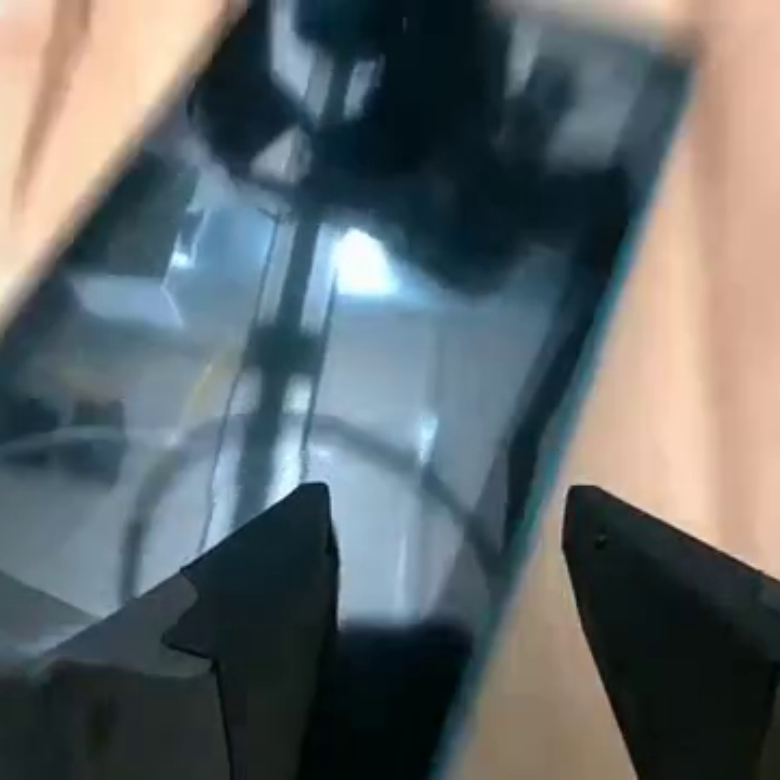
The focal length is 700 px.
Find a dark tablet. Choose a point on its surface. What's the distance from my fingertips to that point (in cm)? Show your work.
Where the fingertips would meet: at (457, 520), depth: about 11.0 cm
Dark tablet: at (282, 332), depth: about 15.0 cm
Forward = object depth - fingertip depth = 15.0 - 11.0 = 4.0 cm
Right of the fingertips: about -3.3 cm
Down from the fingertips: about -3.3 cm
Distance = sqrt(forward^2 + right^2 + down^2) = sqrt(4.0^2 + (-3.3)^2 + (-3.3)^2) = 6.1 cm
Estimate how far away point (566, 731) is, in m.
0.128
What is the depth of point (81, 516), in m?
0.134
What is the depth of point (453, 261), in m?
0.159
